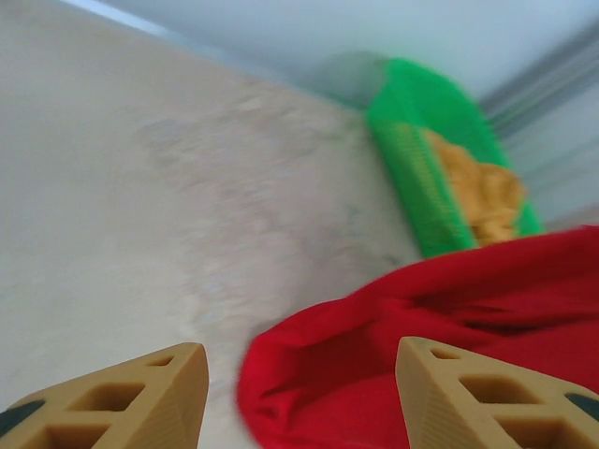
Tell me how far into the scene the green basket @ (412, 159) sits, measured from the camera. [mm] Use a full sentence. Measured from the camera, the green basket @ (412, 159) is 547 millimetres away.
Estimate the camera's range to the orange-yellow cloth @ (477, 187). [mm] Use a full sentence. The orange-yellow cloth @ (477, 187) is at a depth of 612 millimetres.
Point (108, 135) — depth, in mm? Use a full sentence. Point (108, 135) lies at roughly 349 millimetres from the camera.
